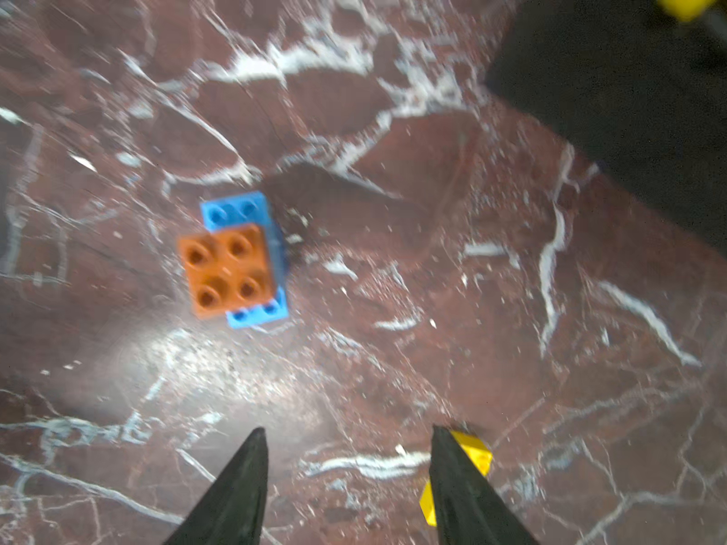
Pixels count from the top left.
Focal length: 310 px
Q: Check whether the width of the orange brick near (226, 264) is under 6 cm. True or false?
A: true
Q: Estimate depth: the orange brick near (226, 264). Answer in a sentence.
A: That's 12.4 cm.
